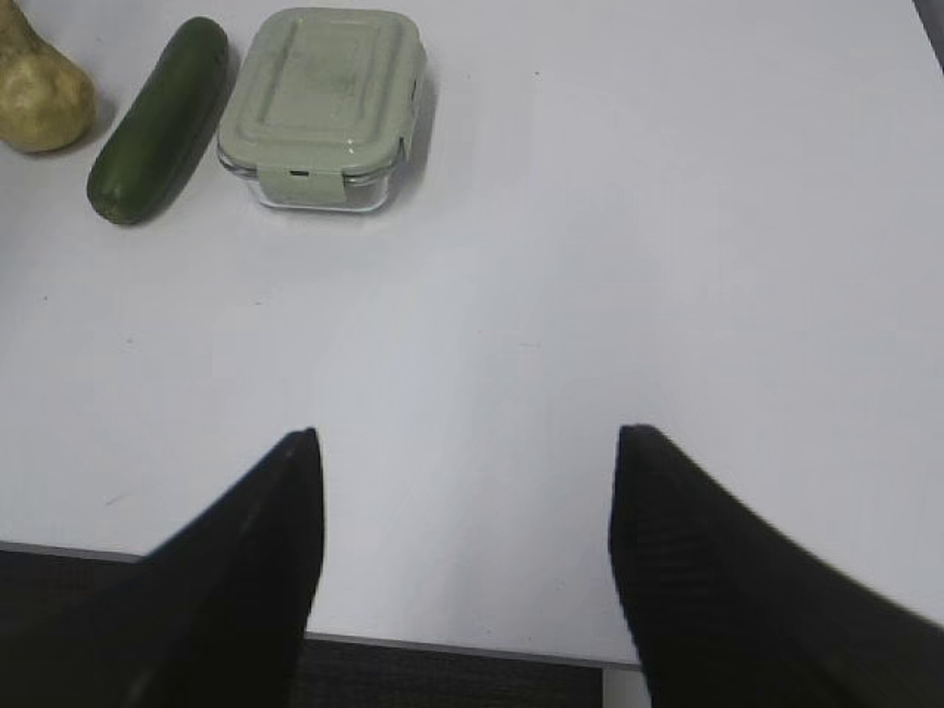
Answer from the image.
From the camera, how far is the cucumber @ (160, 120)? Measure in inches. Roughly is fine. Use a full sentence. The cucumber @ (160, 120) sits 17 in from the camera.
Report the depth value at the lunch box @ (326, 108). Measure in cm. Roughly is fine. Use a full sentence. The lunch box @ (326, 108) appears at a camera distance of 39 cm.
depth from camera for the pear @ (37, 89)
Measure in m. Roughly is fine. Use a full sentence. From the viewpoint of this photo, the pear @ (37, 89) is 0.43 m away.
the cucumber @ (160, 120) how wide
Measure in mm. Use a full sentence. To grasp the cucumber @ (160, 120), the gripper must open about 49 mm.
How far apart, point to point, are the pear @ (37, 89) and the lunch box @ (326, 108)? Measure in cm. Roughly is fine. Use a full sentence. The segment joining the pear @ (37, 89) and the lunch box @ (326, 108) has a length of 18 cm.
